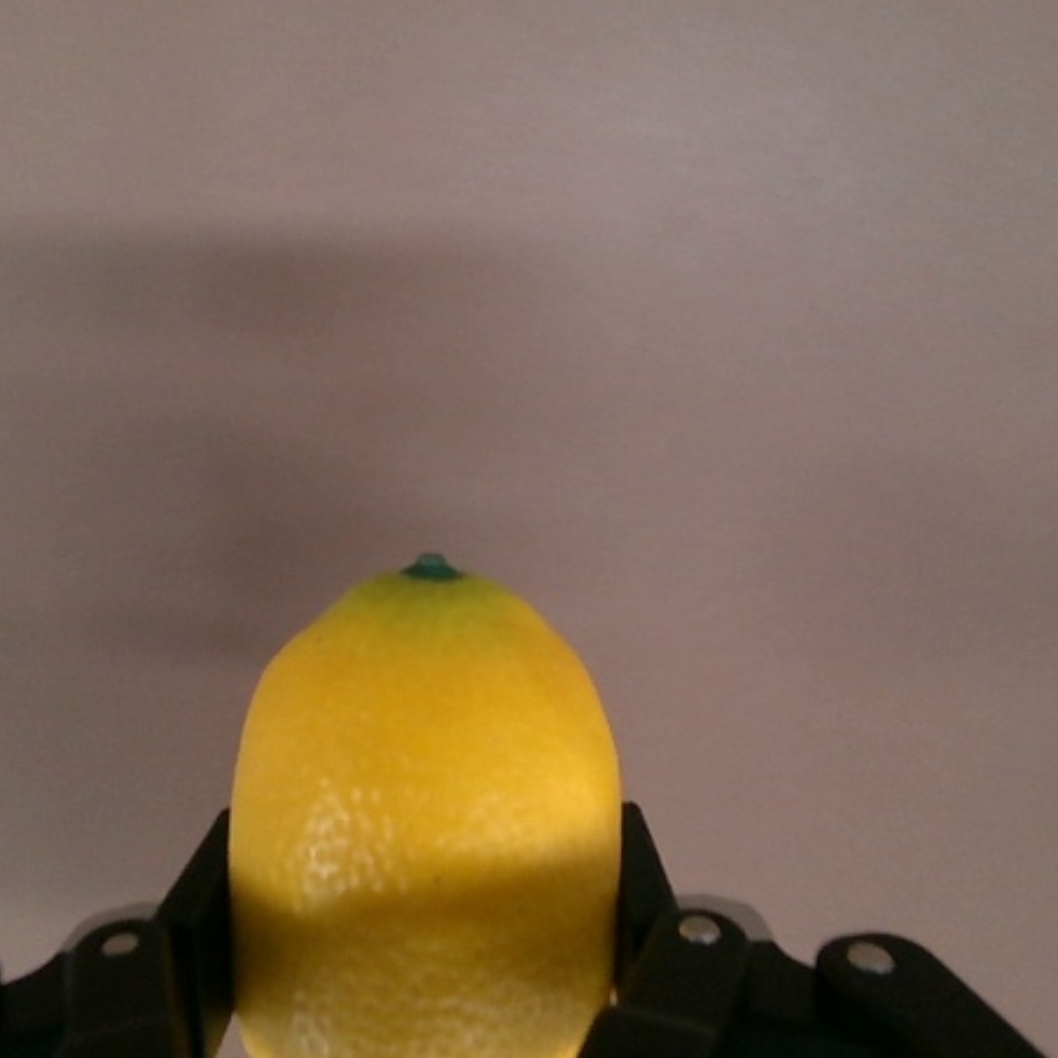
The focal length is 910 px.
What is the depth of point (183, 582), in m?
0.33
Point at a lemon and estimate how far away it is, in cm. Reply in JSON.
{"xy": [423, 804], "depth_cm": 11.3}
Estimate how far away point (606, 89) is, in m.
0.27
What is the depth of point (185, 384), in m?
0.30
